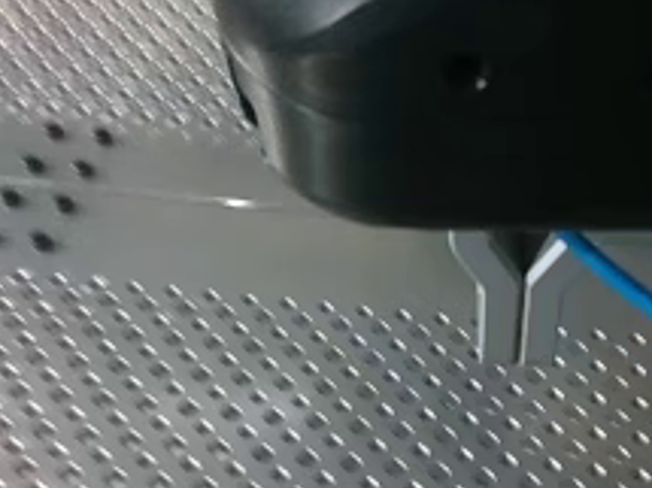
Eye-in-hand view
In the real scene, the surface at column 113, row 240 and the surface at column 571, row 319 are separated by 10 inches, point to point.
Measured from the camera, the surface at column 77, row 344 is 18 inches away.
From where the picture was taken, the surface at column 222, row 231 is about 20 inches away.
The straight-line distance between the surface at column 222, row 231 and the surface at column 10, row 371 is 5 inches.
Measured from the camera, the surface at column 504, row 413 is 17 inches away.
